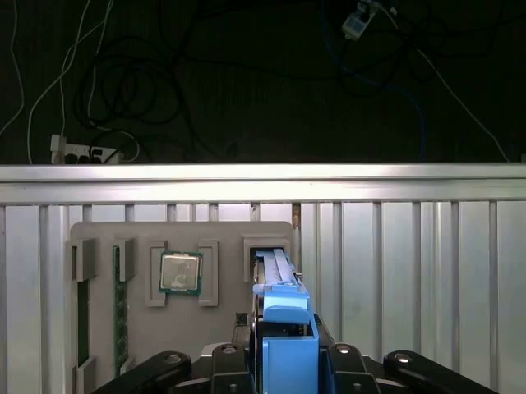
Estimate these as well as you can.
With the gripper opened to 21 mm, will the processor chip at (179, 266) fit between the fingers?
no
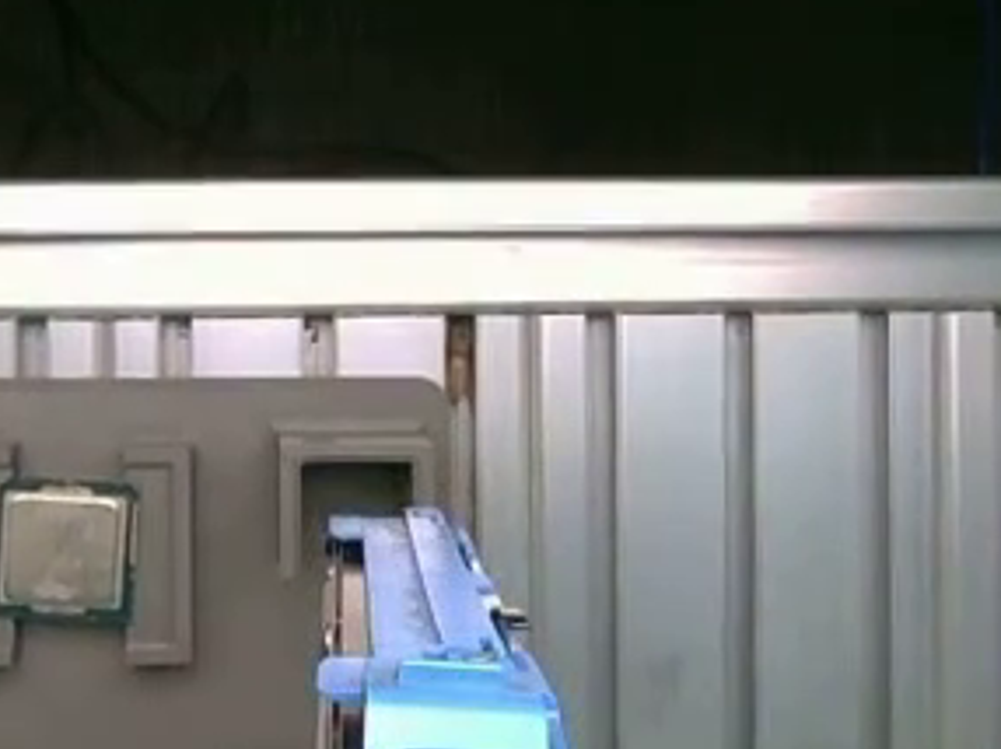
With the gripper opened to 60 mm, will the square silver processor chip at (68, 533) fit between the fingers?
yes
